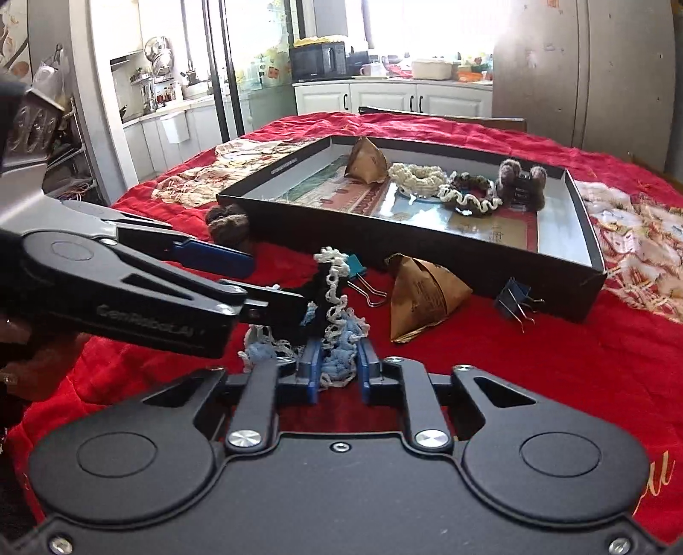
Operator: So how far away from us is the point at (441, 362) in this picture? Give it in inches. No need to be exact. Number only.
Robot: 6
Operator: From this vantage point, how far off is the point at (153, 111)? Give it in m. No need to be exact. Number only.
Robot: 2.91
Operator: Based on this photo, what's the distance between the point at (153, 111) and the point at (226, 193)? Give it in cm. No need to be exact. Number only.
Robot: 378
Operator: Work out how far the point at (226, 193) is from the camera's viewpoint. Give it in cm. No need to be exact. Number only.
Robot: 29
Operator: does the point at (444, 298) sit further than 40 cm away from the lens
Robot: No.
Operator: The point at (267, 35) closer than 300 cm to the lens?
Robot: Yes.
